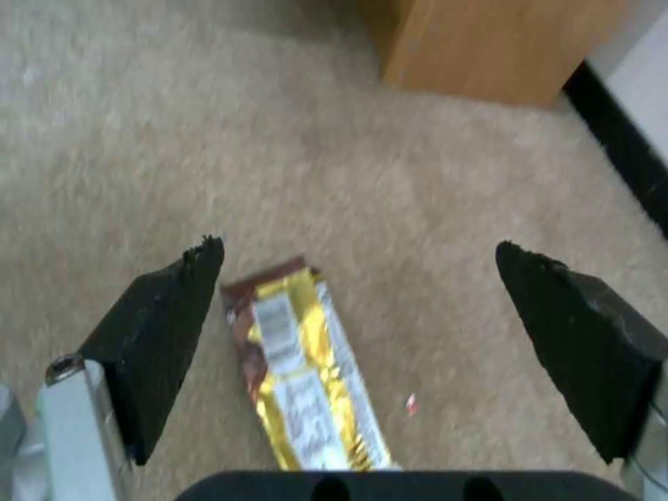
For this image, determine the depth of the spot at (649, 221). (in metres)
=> 0.480 m
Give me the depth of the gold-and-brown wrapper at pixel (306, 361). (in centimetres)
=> 20.4 cm
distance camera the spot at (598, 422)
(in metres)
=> 0.083 m
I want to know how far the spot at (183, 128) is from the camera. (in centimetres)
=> 27.4 cm
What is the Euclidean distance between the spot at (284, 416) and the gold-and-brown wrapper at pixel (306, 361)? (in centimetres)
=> 2.7 cm
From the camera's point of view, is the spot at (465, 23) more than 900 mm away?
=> no
